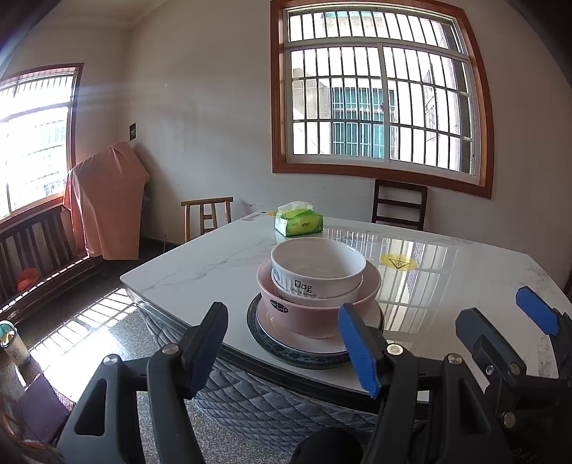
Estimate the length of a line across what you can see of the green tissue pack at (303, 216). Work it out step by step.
True size: about 14.8 cm
Opposite edges: (275, 221), (321, 214)
Size in pixels = sqrt((321 - 275)^2 + (221 - 214)^2) = 47 px
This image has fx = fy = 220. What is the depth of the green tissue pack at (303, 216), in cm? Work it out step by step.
Distance from the camera = focal length * true size / size in pixels = 220 * 14.8 / 47 = 69.3 cm
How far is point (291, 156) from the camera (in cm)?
150.3
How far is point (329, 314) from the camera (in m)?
0.20
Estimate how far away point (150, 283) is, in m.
0.42
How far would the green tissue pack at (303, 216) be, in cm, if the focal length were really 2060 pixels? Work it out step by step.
Distance from the camera = focal length * true size / size in pixels = 2060 * 14.8 / 47 = 648.7 cm
